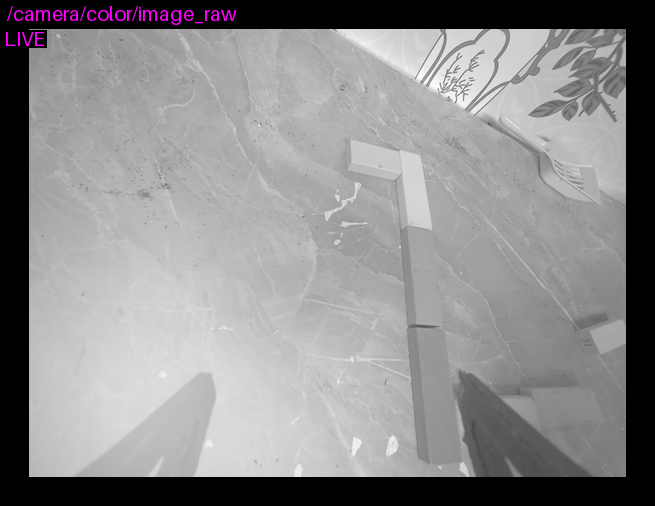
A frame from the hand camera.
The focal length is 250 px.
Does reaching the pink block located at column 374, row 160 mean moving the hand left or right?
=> Relative to the end effector, the pink block located at column 374, row 160 falls on the right.
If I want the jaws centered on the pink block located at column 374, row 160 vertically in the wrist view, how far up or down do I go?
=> Seen from the wrist camera, the pink block located at column 374, row 160 sits off the gripper axis vertically, at 1.7 in up.
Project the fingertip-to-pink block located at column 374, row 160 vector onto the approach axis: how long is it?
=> The approach-axis offset between the TCP and the pink block located at column 374, row 160 is 8.5 in.
